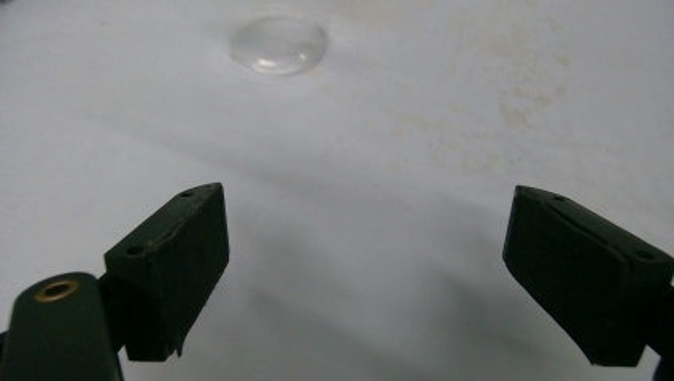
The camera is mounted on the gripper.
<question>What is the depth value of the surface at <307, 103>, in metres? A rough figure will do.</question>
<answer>Around 0.15 m.</answer>
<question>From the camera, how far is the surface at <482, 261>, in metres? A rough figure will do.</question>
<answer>Around 0.12 m.</answer>
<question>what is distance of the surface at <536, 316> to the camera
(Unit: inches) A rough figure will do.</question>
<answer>Around 4 in.</answer>
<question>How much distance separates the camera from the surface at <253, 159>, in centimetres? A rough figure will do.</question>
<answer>Around 14 cm.</answer>
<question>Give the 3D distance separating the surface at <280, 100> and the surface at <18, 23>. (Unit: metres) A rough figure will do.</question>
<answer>Around 0.15 m.</answer>
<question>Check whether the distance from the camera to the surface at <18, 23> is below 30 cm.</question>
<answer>Yes.</answer>
